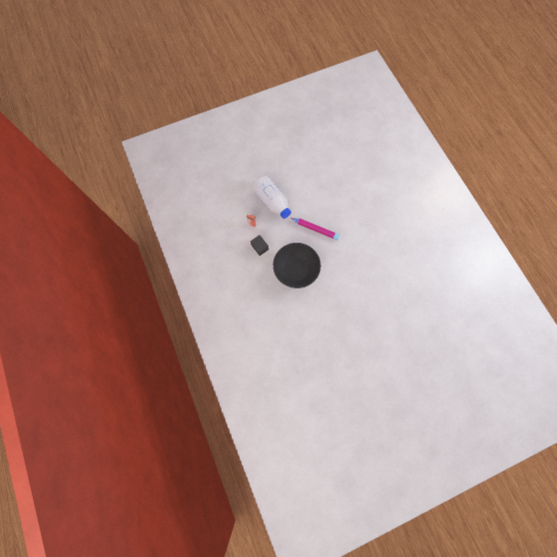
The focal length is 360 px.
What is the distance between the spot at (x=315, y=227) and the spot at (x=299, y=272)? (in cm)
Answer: 13.0
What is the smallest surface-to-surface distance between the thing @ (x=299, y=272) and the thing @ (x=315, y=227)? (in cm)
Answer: 6.4
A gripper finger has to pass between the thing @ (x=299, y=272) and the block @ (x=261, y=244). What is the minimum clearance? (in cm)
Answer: 3.2
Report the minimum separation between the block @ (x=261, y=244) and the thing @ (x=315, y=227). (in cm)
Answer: 10.0
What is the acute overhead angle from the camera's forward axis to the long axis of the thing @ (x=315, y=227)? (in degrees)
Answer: 66
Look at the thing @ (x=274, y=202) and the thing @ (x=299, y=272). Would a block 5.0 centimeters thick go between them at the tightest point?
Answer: yes
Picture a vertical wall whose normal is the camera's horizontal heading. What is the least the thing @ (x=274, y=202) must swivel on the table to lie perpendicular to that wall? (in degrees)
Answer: 37
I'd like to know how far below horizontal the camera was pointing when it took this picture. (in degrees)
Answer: 74
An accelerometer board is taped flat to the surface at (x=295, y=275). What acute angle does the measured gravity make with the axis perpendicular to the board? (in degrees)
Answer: 2
